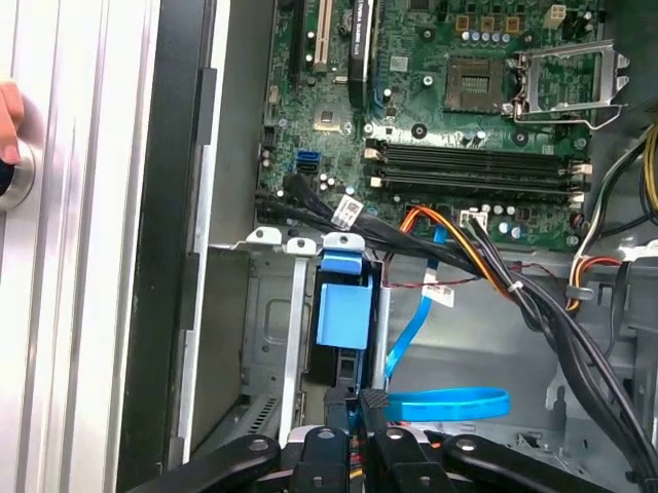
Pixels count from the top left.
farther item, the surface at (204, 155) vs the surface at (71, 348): The surface at (71, 348)
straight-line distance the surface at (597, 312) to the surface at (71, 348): 41 centimetres
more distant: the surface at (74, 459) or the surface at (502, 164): The surface at (74, 459)
